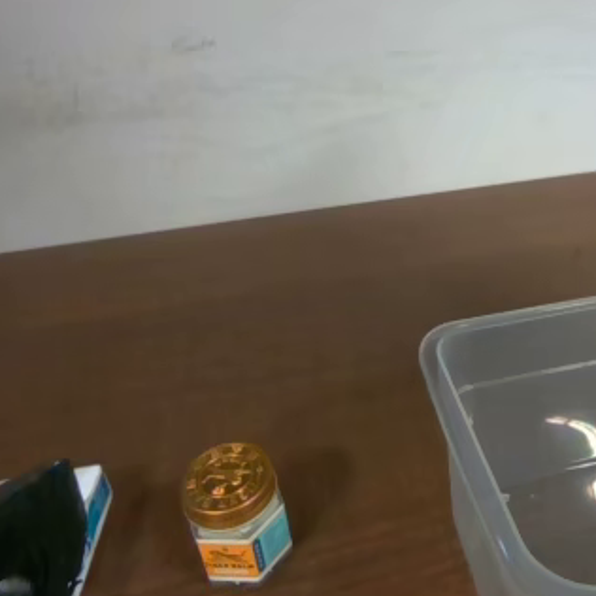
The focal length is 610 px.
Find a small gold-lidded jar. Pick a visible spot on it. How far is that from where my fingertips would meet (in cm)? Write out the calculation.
Where the fingertips would meet: pixel (378, 488), depth ≈ 9.5 cm
Small gold-lidded jar: pixel (234, 506), depth ≈ 25.3 cm
Ahead = object depth - fingertip depth = 25.3 - 9.5 = 15.8 cm
Right of the fingertips ≈ -6.1 cm
Down from the fingertips ≈ 6.4 cm
Total distance = √(ahead² + right² + down²) = √(15.8² + (-6.1)² + 6.4²) = 18.1 cm
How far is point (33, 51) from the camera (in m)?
0.516
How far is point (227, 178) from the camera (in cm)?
59.6
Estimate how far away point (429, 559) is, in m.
0.273
